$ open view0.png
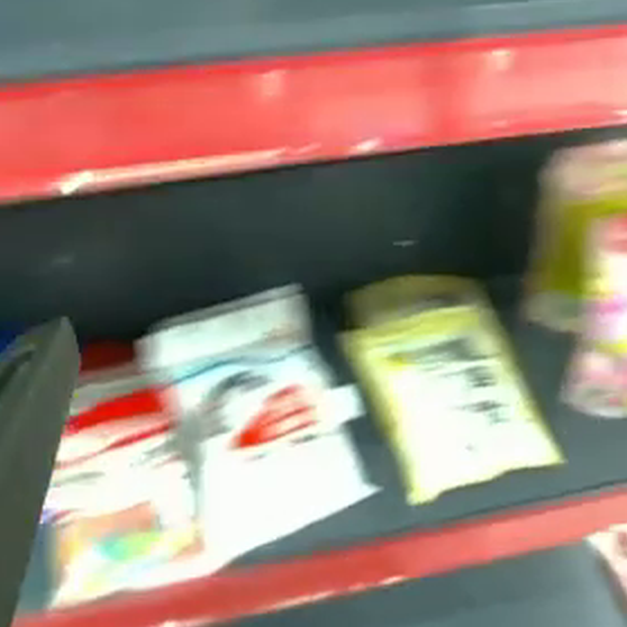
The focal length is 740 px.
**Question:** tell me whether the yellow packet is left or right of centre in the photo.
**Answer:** right

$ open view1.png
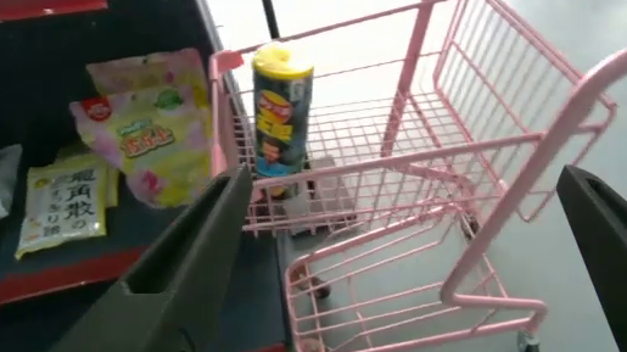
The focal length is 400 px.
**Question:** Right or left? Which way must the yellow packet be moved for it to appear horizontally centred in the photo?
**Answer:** right

